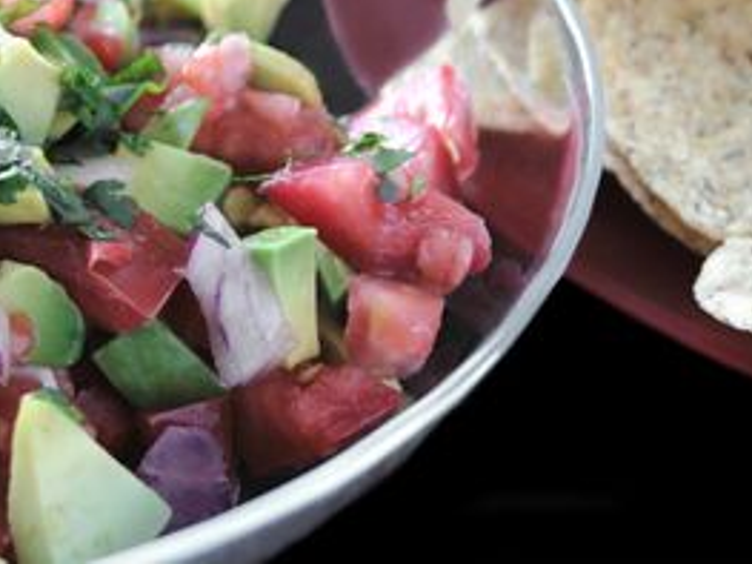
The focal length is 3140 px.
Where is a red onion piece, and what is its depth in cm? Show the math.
Position in the image: (235, 304)
Endpoints: (204, 210), (258, 376)
Size in pixels = sqrt((258 - 204)^2 + (376 - 210)^2) = 175 px
Real size ≈ 2.3 cm
Distance = focal length * real size / size in pixels = 3140 * 2.3 / 175 = 41.3 cm
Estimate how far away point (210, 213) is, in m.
0.415
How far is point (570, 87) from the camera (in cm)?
45.1
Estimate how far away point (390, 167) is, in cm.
42.6
